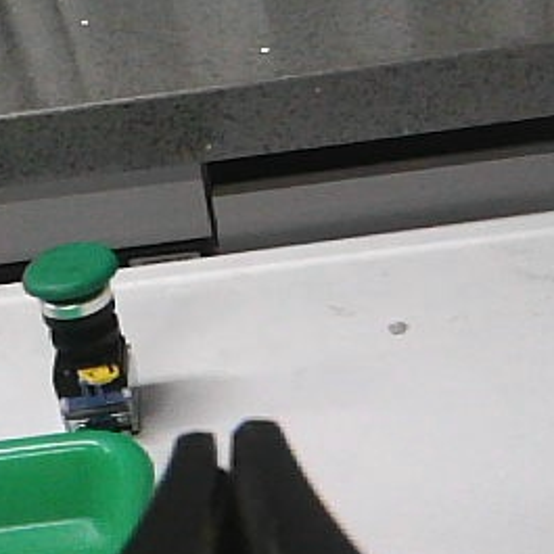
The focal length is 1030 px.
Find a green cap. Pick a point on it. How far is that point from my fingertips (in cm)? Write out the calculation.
Where the fingertips would meet: at (243, 507), depth ≈ 11.7 cm
Green cap: at (72, 270), depth ≈ 40.8 cm
Ahead = object depth - fingertip depth = 40.8 - 11.7 = 29.1 cm
Right of the fingertips ≈ -6.0 cm
Down from the fingertips ≈ -1.4 cm
Total distance = √(ahead² + right² + down²) = √(29.1² + (-6.0)² + (-1.4)²) = 29.7 cm
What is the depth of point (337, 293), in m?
0.513
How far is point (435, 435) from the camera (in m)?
0.406
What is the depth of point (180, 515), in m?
0.092
